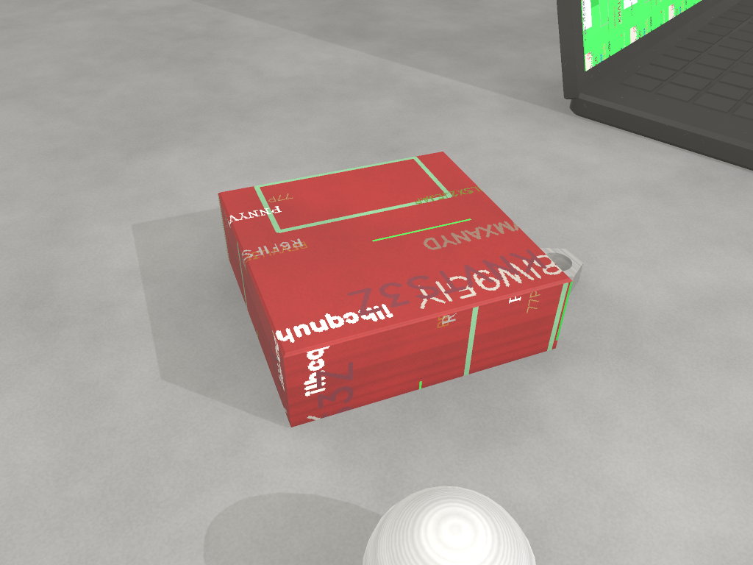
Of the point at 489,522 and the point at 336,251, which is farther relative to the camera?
the point at 336,251

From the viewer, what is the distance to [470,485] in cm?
16.8

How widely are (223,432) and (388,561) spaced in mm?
75

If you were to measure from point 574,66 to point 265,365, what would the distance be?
22.8cm

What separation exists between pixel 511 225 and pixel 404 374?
2.43 inches

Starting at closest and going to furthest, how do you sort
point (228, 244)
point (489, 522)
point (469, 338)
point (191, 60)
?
point (489, 522), point (469, 338), point (228, 244), point (191, 60)

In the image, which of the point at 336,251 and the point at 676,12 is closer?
the point at 336,251

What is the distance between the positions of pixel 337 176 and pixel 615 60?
0.686 ft

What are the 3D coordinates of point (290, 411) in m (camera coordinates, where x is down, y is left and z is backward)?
(0.035, 0.023, -0.177)

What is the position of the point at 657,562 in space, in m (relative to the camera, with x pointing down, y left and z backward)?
(0.065, -0.065, -0.153)

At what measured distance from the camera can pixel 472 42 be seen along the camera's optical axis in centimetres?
42.7

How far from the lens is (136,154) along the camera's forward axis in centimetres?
30.3

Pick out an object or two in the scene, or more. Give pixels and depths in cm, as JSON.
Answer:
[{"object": "box", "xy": [386, 282], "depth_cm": 18.7}]

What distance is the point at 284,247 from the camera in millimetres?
199

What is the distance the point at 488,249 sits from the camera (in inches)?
7.87

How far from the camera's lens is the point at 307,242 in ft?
0.66

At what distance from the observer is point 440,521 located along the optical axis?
122 millimetres

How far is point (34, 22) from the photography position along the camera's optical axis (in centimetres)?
44.8
